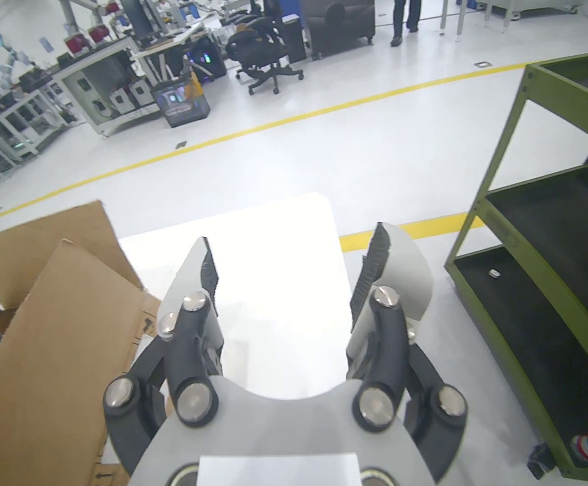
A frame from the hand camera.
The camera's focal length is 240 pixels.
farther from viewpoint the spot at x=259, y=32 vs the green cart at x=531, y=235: the spot at x=259, y=32
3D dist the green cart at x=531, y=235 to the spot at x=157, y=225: 1.90m
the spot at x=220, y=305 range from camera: 0.45m
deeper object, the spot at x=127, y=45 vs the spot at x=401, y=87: the spot at x=127, y=45
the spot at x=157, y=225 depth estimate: 1.66m
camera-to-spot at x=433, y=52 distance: 2.33m
